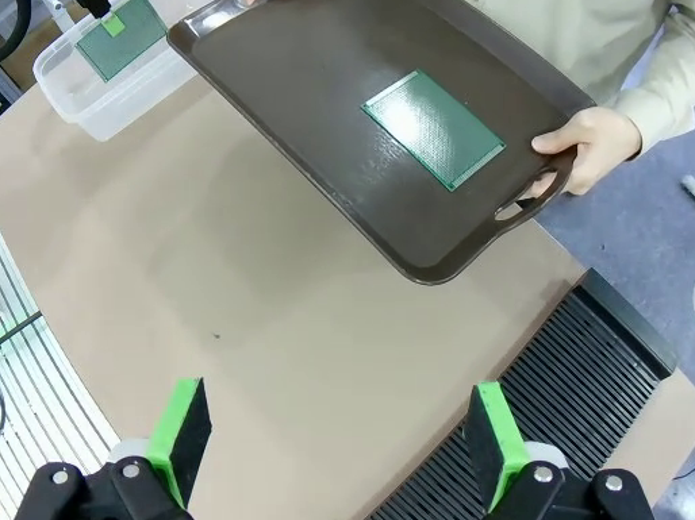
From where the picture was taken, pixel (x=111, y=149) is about 68 centimetres away.
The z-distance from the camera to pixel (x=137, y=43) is 60 centimetres.
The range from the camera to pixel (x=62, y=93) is 66 centimetres.
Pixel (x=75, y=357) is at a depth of 58 centimetres.
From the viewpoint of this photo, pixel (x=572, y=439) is 52 centimetres away.
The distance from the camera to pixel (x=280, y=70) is 48 centimetres.
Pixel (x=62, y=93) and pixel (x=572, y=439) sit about 89 centimetres from each other.
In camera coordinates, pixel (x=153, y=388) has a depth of 57 centimetres.
